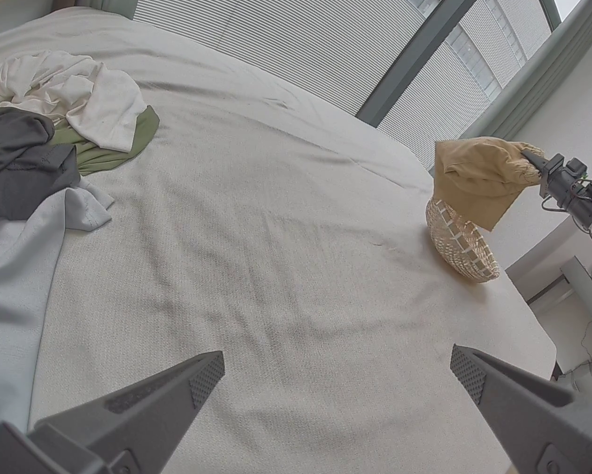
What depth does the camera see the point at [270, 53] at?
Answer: ~1000 millimetres
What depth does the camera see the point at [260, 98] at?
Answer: ~631 millimetres
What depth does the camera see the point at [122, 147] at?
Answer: ~267 millimetres
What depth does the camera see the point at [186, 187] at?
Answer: ~300 millimetres
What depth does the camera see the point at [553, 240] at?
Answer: ~1228 millimetres
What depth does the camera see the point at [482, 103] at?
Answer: ~1249 millimetres
